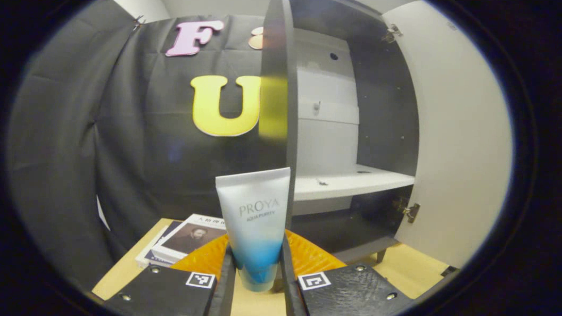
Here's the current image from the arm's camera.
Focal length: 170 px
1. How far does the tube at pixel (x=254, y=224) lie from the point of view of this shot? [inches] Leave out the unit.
3.7
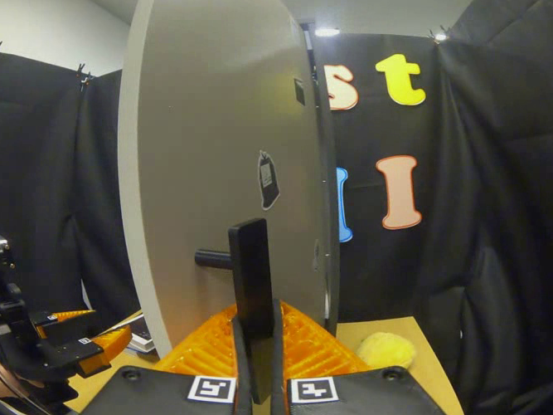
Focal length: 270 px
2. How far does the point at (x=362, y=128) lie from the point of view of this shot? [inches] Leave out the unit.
22.3
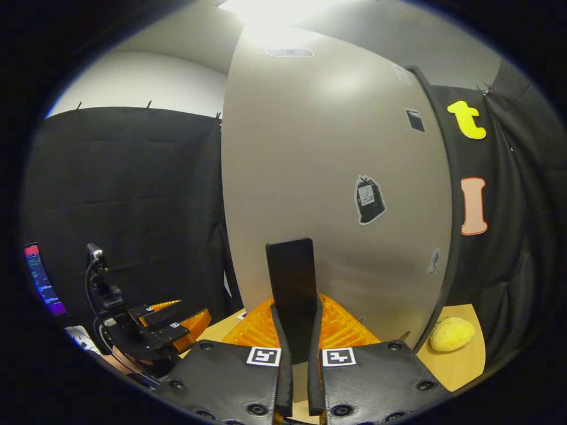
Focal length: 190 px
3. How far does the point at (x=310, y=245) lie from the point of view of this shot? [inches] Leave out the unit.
4.8
